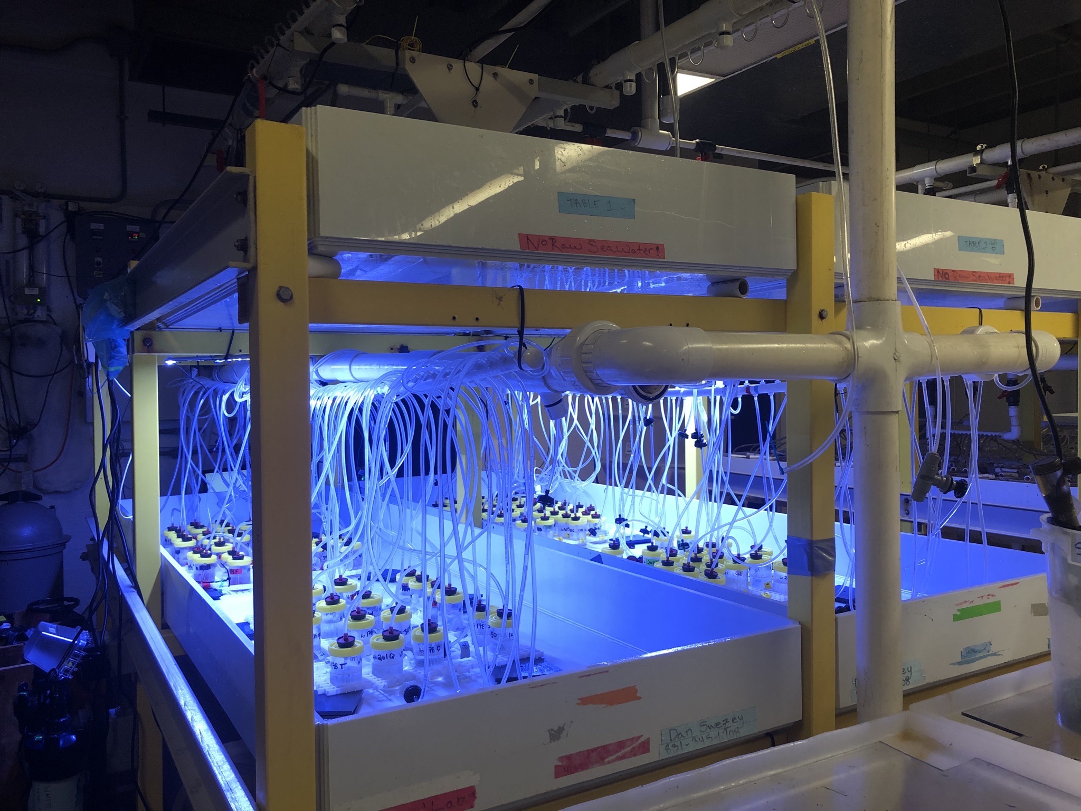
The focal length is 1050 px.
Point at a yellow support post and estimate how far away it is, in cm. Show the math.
Pixel: (812, 475)
Edges: (812, 194), (812, 734)
Size in pixels = 734 − 194 = 540 px
Physical size ≈ 112.9 cm
Depth = focal length × physical size ÷ size in pixels = 1050 × 112.9 ÷ 540 = 219.5 cm
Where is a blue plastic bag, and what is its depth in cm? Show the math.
Pixel: (108, 324)
Edges: (106, 282), (110, 379)
Size in pixels = √((110 − 106)² + (379 − 282)²) = 97 px
Physical size ≈ 27.0 cm
Depth = focal length × physical size ÷ size in pixels = 1050 × 27.0 ÷ 97 = 292.3 cm
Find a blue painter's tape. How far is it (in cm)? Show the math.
Pixel: (596, 206)
Edges: (559, 201), (634, 209)
Size in pixels = √((634 − 559)² + (209 − 201)²) = 75 px
Physical size ≈ 13.9 cm
Depth = focal length × physical size ÷ size in pixels = 1050 × 13.9 ÷ 75 = 194.6 cm
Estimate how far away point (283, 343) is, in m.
1.72
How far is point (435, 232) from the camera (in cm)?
181.4
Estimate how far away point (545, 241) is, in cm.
191.0
